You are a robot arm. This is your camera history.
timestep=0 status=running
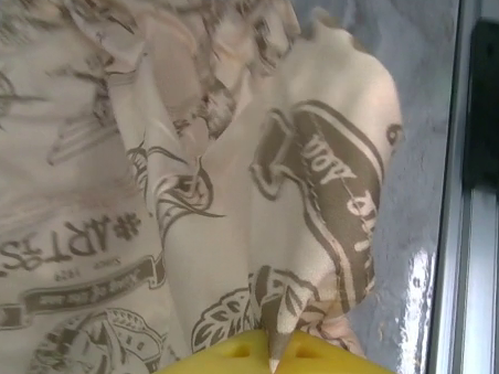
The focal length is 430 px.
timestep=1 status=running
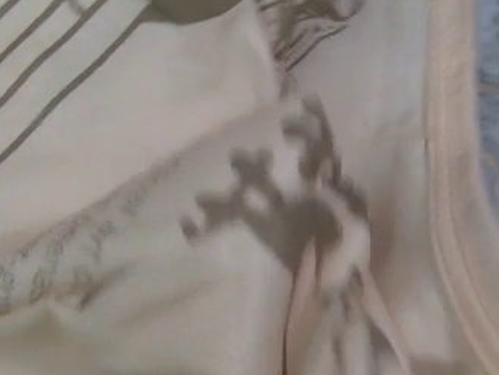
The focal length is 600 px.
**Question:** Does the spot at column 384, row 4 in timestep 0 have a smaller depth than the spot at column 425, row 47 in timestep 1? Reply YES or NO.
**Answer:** NO.

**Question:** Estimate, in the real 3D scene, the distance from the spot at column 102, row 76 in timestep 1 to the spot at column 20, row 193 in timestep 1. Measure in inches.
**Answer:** 1.4 inches.

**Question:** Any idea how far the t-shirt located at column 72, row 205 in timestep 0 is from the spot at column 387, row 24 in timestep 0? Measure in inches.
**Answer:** 13.8 inches.

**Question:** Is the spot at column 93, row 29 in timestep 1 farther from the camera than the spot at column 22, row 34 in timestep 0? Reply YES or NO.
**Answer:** NO.

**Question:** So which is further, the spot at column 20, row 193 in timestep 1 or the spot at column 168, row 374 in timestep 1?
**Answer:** The spot at column 20, row 193 in timestep 1.

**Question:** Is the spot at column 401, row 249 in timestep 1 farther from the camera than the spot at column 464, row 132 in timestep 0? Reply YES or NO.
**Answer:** NO.

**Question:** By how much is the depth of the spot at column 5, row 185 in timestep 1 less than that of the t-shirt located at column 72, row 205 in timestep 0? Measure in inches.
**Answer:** 7.7 inches.

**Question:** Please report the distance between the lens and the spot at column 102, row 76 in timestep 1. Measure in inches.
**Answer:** 6.3 inches.

